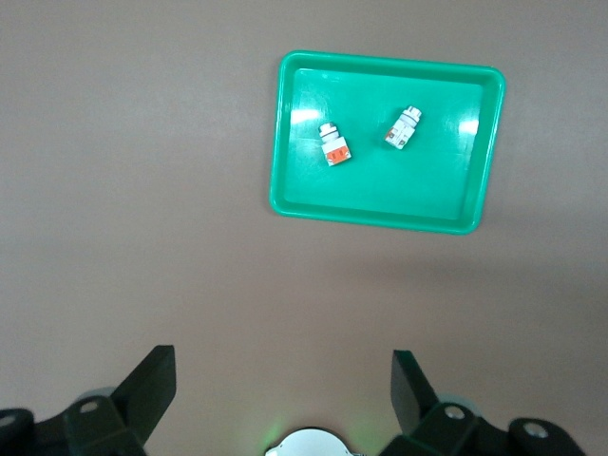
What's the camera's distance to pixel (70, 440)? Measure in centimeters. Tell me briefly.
In camera coordinates, pixel (70, 440) has a depth of 9.1 centimeters.
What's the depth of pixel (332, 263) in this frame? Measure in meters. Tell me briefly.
The z-distance from the camera to pixel (332, 263) is 0.633 meters.
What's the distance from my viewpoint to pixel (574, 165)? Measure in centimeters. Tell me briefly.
Pixel (574, 165) sits 57.6 centimeters from the camera.
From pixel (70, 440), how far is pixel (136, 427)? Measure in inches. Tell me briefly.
Measured in 3D, the distance from pixel (70, 440) to pixel (136, 427) is 1.2 inches.
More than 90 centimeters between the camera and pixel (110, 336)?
no
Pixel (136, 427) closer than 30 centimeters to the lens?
yes
